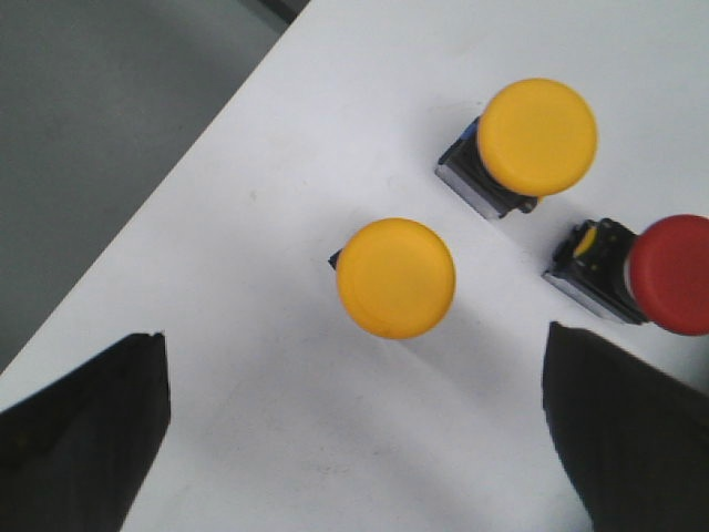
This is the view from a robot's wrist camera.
Determine whether pixel (x=516, y=197) or pixel (x=411, y=108) is closer to the camera. Answer: Pixel (x=516, y=197).
Camera-to-pixel (x=299, y=225) range? Answer: 245 mm.
Depth of pixel (x=528, y=252) from the viewer? Answer: 248 mm.
Straight-line distance, pixel (x=299, y=225) to pixel (x=411, y=108)? Answer: 75 mm.
What's the range from the camera to pixel (x=363, y=472)? Answer: 239 mm.
Need depth of pixel (x=247, y=186) from the camera. Answer: 245 mm.
How far off is pixel (x=425, y=166) from whoever took this picture? Answer: 249 mm.
Pixel (x=425, y=166) and pixel (x=516, y=197): distance? Answer: 52 mm.
